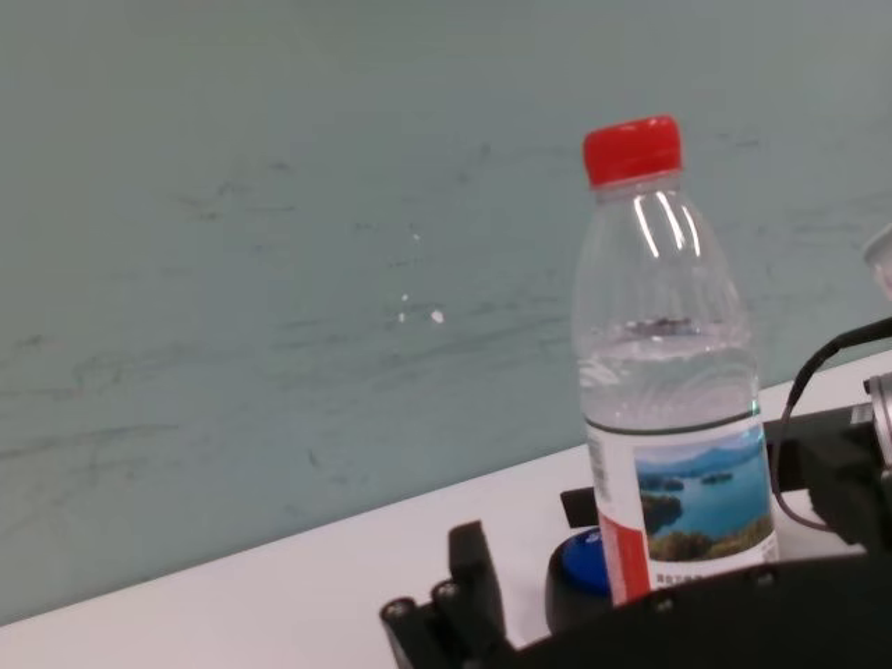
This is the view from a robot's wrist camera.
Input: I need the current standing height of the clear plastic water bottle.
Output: I'd say 22.7cm.
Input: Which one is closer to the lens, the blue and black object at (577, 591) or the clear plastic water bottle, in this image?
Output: The clear plastic water bottle is the nearer one.
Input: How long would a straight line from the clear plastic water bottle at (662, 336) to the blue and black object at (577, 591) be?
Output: Roughly 14.8cm.
